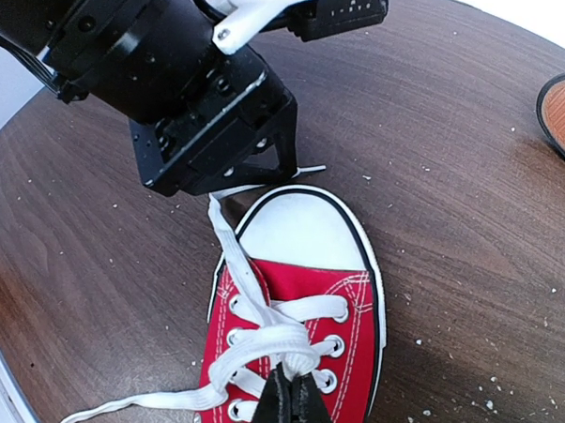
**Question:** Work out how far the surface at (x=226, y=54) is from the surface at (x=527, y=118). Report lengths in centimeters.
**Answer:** 29.2

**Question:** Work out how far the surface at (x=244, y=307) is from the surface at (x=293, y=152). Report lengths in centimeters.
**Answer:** 8.9

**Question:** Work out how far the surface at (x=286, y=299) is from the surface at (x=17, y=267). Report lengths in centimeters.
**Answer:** 24.9

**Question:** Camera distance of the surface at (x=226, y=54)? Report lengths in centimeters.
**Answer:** 11.4

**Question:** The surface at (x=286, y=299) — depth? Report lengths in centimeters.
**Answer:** 13.8

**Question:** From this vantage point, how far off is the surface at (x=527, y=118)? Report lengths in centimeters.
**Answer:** 23.8

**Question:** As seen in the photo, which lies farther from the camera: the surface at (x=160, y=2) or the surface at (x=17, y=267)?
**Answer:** surface at (x=17, y=267)

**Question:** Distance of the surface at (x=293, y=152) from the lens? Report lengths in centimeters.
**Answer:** 17.7

